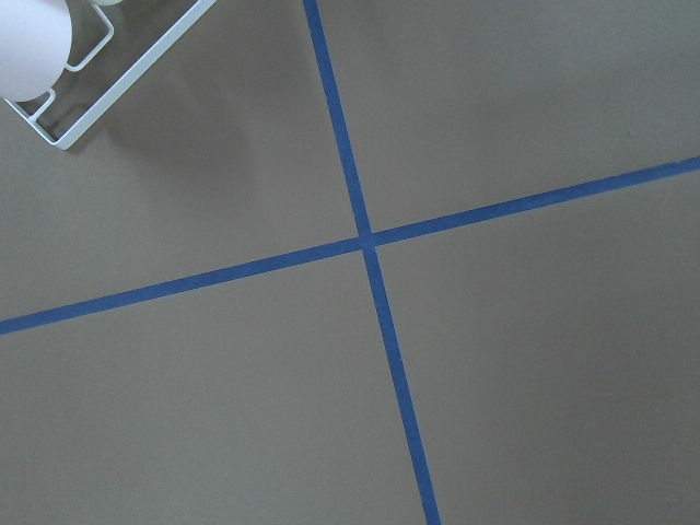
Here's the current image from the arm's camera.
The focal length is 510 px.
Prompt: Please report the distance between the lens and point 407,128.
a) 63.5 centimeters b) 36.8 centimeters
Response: b

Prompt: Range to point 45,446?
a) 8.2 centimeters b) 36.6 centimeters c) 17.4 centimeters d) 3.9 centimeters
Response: b

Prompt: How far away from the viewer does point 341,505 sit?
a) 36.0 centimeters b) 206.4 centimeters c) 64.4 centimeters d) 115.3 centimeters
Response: a

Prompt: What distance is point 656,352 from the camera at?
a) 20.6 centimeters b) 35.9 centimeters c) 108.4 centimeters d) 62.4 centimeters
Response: b

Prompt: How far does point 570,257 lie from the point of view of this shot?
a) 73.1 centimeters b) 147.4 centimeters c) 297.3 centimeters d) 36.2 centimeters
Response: d

